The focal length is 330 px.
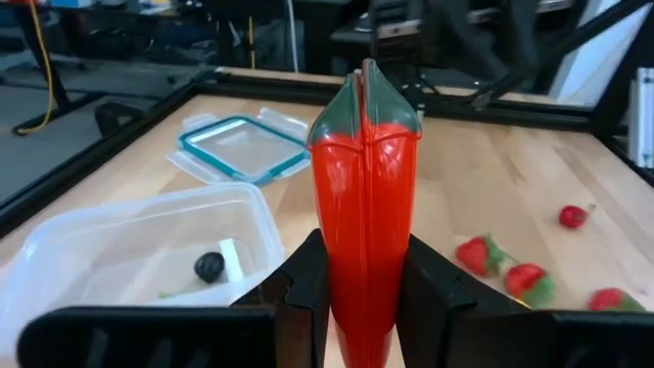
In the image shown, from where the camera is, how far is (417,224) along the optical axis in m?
0.35

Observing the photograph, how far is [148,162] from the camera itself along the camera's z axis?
424 millimetres

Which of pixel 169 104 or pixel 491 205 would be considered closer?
pixel 491 205

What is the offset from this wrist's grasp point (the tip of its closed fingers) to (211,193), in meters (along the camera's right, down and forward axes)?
(-0.118, -0.013, 0.191)

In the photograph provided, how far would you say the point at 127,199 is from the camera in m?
0.36

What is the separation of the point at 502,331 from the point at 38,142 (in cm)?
265.5

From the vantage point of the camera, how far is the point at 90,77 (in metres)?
2.92

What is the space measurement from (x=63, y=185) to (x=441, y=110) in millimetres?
552

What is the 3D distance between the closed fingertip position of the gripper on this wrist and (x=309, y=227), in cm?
23.4

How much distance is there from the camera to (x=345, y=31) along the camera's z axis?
2.741 ft

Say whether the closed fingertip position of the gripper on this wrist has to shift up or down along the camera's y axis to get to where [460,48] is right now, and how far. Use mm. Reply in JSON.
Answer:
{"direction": "up", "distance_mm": 133}

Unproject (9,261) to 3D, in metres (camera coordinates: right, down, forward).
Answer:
(-0.279, 0.064, 0.286)

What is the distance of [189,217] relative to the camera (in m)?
0.30

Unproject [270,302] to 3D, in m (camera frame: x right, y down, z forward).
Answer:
(-0.011, 0.021, 0.061)

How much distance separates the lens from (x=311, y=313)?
0.209 feet

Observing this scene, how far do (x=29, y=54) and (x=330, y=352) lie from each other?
386.8cm

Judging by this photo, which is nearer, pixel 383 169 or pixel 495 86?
pixel 383 169

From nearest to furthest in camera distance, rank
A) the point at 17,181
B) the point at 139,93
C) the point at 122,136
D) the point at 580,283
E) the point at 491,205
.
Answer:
the point at 580,283 < the point at 491,205 < the point at 122,136 < the point at 17,181 < the point at 139,93

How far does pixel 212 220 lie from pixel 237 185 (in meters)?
0.04

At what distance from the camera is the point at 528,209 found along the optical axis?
1.254 feet

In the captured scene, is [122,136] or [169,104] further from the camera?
[169,104]

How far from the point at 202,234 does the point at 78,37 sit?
13.208ft

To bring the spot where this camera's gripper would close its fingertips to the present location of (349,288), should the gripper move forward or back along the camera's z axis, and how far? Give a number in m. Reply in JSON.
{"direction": "back", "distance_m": 0.025}

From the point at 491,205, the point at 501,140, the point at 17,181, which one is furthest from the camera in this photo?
the point at 17,181

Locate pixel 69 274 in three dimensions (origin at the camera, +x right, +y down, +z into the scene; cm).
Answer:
(-21.8, 7.3, 27.4)

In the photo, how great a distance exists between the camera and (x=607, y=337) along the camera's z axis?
0.04 metres

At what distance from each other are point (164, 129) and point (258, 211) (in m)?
0.31
